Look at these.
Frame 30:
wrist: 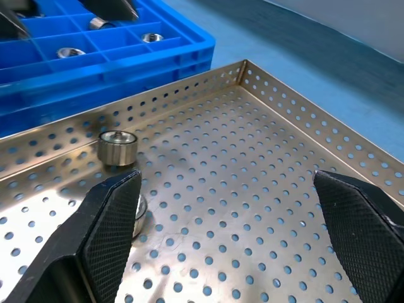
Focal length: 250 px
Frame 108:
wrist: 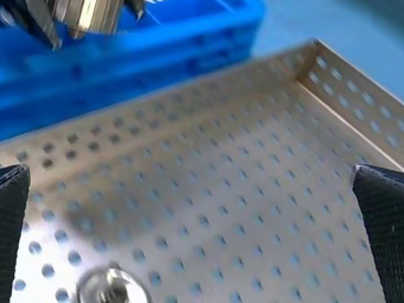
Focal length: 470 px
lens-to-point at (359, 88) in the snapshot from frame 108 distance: 13.8 inches.
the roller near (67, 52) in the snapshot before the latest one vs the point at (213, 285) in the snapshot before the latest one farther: The roller near (67, 52) in the snapshot before the latest one.
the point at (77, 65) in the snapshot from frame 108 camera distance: 9.9 inches.
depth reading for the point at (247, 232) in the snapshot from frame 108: 10.8 inches.
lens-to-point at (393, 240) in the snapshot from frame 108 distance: 3.7 inches.
